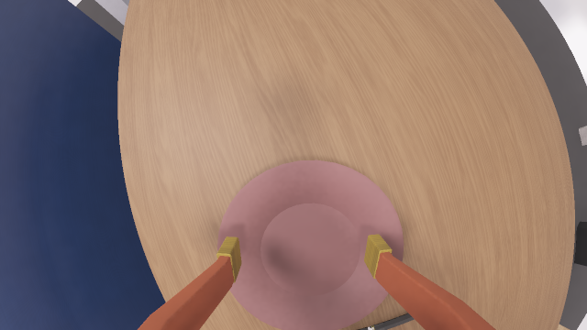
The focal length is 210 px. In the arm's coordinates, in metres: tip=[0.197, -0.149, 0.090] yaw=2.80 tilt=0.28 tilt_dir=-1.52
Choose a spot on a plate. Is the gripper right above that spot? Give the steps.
Plate: at (309, 245)
Where the gripper would land: (305, 243)
Error right in the picture ~ 0.003 m
Error up in the picture ~ -0.001 m
Picture right, in the arm's axes = (cos(yaw), sin(yaw)) = (cos(2.80), sin(2.80)) = (-0.942, 0.335)
Picture up, in the arm's axes = (-sin(yaw), cos(yaw)) = (-0.335, -0.942)
Move = error right * picture right + error up * picture up = 0.003 * (-0.942, 0.335) + (-0.001) * (-0.335, -0.942) = (-0.002, 0.002) m
New position = tip + move = (0.197, -0.149) + (-0.002, 0.002) = (0.195, -0.147) m
Length of the move = sqrt((-0.002)**2 + 0.002**2) = 0.003 m
Lined up (within 0.02 m)? 0.003 < 0.02, so yes
